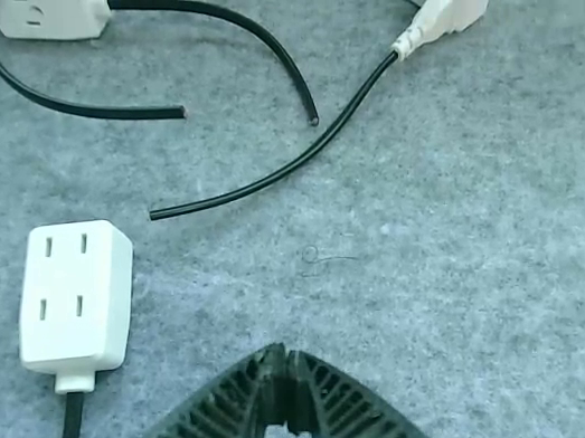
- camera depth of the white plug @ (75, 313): 0.161 m
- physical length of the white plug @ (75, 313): 0.055 m
